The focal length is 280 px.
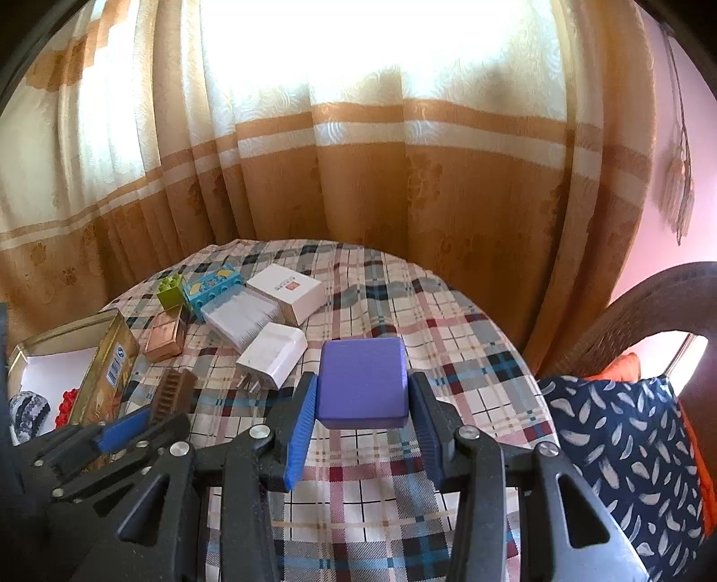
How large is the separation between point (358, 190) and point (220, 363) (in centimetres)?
31.4

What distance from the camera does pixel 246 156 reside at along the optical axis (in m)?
0.385

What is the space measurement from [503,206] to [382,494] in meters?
0.408

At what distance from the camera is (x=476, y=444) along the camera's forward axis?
0.227ft

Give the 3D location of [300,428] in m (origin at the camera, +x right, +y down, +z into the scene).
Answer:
(-0.020, 0.040, 0.085)

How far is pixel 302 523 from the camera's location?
111mm

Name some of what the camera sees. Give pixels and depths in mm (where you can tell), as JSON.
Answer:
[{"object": "tin box", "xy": [107, 353]}, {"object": "purple block", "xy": [364, 384], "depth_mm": 111}]

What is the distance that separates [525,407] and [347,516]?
0.125 meters

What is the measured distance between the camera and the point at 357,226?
1.390ft

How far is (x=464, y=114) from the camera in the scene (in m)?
0.290

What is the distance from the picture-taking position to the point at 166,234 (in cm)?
58.5

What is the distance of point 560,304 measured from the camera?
309 millimetres

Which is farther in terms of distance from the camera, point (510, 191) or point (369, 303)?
point (510, 191)

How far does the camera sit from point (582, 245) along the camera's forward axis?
0.256 m

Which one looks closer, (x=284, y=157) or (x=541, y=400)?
(x=541, y=400)

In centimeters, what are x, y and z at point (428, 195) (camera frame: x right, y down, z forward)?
(9.0, -15.2, 34.1)

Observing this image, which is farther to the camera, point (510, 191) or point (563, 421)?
point (510, 191)

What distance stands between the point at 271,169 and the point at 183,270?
226mm
